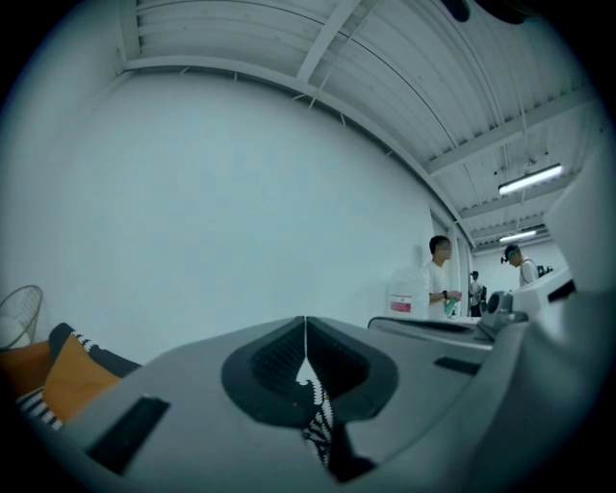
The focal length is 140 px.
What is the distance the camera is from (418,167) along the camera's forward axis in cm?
147.1

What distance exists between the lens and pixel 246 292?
57.9 centimetres

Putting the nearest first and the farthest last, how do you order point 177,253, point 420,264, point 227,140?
point 177,253, point 227,140, point 420,264

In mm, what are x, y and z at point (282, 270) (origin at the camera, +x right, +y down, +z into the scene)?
(-122, 113, 669)

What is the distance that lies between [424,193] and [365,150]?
4.595 ft

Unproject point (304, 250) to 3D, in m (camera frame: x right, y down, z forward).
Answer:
(-0.020, 0.024, 0.740)

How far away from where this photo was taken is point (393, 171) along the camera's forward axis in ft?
4.643

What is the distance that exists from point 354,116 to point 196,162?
1.358 m

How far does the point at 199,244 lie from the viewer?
1.737 ft

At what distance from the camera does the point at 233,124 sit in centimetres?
67.7

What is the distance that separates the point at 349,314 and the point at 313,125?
1.409 m

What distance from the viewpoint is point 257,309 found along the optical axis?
1.909 feet

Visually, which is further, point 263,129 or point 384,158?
point 384,158

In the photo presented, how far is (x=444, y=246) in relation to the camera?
1.106 m

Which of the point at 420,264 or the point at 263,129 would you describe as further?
the point at 420,264

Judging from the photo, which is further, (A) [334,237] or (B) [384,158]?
(B) [384,158]

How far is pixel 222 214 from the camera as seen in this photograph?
23.35 inches

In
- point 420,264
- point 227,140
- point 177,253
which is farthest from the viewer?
point 420,264

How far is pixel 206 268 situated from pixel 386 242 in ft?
3.884

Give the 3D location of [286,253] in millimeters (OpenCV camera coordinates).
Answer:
(-107, 37, 693)

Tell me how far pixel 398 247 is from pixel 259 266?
1.139 metres

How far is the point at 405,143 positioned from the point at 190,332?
8.115ft

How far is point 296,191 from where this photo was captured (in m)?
0.787
